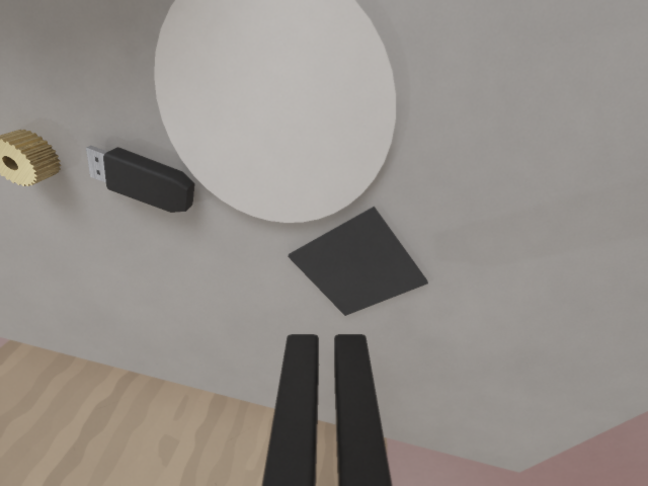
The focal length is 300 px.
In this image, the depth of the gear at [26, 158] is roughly 0.123m.
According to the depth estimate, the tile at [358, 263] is 0.144m from the camera.
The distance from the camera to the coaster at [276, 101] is 0.104m.
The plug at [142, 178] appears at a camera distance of 0.124m.
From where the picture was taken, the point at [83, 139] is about 0.128m away.
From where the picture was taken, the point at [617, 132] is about 0.099m away.
